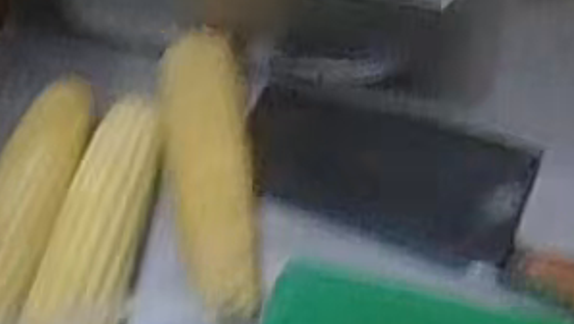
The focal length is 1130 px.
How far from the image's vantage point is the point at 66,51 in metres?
0.803

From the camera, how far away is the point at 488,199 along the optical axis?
751 mm

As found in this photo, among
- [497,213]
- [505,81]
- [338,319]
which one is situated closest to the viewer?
[338,319]

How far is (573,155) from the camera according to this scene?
79.5 centimetres

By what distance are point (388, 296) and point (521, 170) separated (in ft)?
0.472

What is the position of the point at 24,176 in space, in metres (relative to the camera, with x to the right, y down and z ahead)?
(-0.165, 0.009, 0.707)

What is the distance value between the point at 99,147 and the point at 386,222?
192 mm

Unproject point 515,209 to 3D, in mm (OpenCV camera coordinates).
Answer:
(148, 30, 746)

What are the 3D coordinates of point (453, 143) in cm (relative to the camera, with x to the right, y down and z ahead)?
(11.3, -1.3, 77.3)

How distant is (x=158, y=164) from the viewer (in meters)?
0.713

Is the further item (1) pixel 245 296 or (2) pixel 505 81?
(2) pixel 505 81

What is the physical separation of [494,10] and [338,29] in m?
0.116

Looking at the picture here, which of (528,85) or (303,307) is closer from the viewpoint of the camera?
(303,307)

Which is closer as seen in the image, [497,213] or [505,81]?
[497,213]

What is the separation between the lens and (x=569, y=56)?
818mm

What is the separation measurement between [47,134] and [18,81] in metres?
0.075

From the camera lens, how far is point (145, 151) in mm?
718

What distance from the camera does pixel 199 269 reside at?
2.220ft

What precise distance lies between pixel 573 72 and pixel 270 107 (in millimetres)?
221

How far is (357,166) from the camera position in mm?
763

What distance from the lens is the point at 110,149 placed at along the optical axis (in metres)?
0.716

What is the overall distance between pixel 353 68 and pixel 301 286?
184mm

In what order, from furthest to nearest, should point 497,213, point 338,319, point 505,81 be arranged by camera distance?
point 505,81, point 497,213, point 338,319
